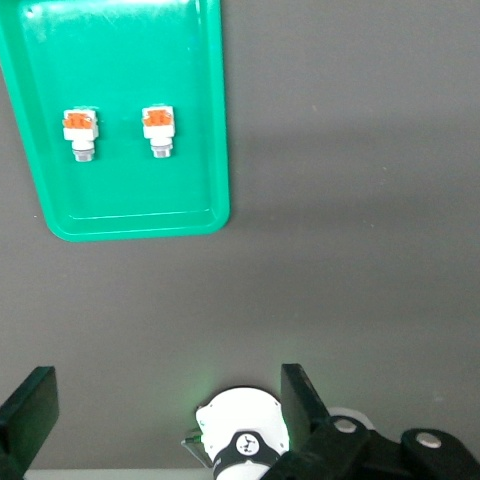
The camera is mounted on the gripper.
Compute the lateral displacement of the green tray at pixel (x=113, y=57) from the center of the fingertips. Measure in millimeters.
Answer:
left 92
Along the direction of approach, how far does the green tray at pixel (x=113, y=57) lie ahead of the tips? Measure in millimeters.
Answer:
341
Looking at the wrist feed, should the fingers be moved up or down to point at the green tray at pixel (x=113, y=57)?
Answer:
up
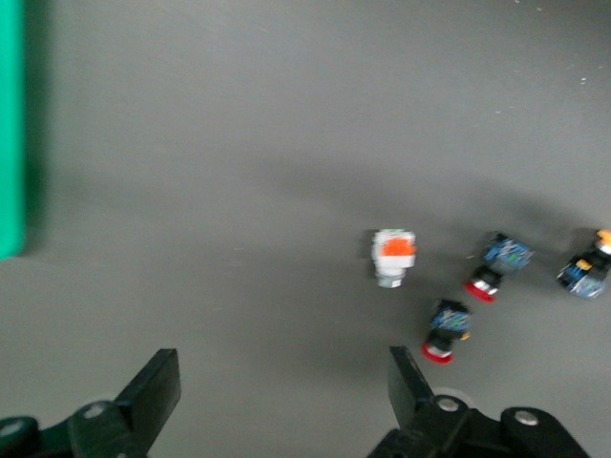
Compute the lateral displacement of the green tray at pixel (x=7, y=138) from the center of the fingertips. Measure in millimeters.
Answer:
left 262
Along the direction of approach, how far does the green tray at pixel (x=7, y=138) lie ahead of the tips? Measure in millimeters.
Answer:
178
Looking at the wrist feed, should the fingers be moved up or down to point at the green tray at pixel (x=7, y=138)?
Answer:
up
